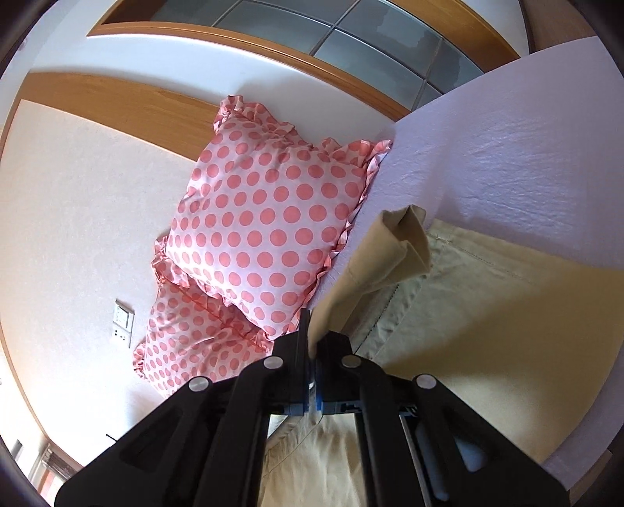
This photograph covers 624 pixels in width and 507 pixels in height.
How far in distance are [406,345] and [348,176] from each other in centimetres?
31.7

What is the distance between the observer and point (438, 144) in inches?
9.11

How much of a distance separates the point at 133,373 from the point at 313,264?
0.855 meters

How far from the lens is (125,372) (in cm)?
64.7

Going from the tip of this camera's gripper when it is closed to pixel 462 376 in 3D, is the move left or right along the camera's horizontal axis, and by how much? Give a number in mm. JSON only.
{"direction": "right", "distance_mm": 82}

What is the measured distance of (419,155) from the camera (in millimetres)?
269

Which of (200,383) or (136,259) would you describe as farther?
(136,259)

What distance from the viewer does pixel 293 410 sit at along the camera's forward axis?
0.066m

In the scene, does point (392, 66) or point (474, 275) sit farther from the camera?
point (392, 66)

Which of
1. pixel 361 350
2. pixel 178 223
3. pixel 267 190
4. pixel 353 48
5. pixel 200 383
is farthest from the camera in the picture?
pixel 353 48

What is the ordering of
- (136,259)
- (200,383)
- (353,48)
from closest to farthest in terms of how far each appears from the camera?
(200,383) < (136,259) < (353,48)

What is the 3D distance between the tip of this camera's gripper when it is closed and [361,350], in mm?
109

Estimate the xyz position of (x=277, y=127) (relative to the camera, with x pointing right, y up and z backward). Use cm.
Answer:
(-8.1, 30.4, -51.7)

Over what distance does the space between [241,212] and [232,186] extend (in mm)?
62

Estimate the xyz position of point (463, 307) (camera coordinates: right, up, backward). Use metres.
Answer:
(0.094, -0.033, -0.124)

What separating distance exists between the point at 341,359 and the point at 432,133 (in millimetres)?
298

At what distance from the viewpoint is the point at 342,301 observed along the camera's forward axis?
101mm

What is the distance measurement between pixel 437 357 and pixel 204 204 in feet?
1.533

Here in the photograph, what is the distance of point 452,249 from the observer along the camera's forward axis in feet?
0.514

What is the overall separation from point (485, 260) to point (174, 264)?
62.9cm

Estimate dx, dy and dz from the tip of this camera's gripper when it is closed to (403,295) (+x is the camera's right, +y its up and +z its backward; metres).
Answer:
(0.077, 0.001, -0.063)

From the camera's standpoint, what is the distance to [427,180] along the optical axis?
23.1 cm

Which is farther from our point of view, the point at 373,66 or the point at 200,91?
the point at 373,66

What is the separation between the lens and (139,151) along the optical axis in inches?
20.13

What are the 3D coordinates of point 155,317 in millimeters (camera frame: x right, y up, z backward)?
(-434, -175, -549)

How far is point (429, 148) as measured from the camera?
25.0 centimetres

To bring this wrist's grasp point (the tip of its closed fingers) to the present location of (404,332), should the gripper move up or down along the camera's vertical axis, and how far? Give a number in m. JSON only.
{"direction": "down", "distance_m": 0.024}
